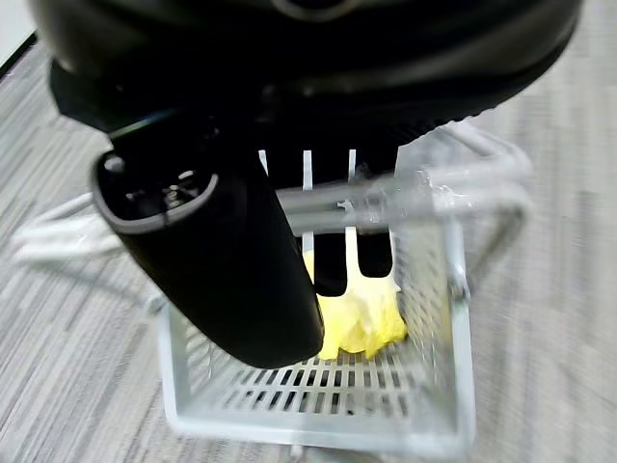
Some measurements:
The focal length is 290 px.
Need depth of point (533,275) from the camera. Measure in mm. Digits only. 568
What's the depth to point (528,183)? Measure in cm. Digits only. 65.0
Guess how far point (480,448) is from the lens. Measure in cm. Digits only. 47.9
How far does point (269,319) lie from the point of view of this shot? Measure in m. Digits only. 0.070
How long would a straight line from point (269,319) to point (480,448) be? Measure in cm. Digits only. 59.9
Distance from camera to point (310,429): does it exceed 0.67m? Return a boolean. false
